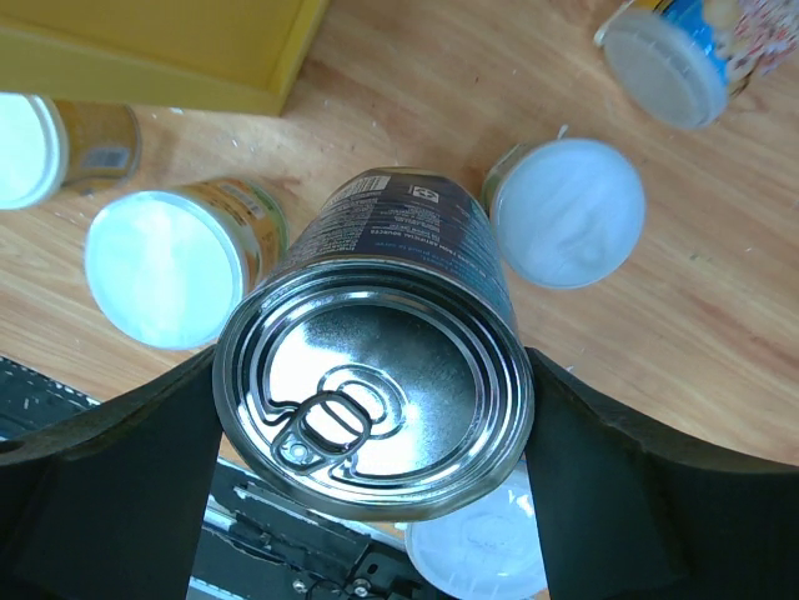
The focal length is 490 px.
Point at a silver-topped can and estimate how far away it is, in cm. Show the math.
Position in the image: (372, 378)
Edges: (214, 397), (512, 312)
Size in the image = √((512 − 214)² + (397 − 312)²) = 310 px
True size ≈ 7.5 cm
Depth = focal length × true size ÷ size in the image = 490 × 7.5 ÷ 310 = 11.9 cm
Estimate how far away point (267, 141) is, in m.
0.283
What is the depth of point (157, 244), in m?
0.216
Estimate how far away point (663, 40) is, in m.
0.205
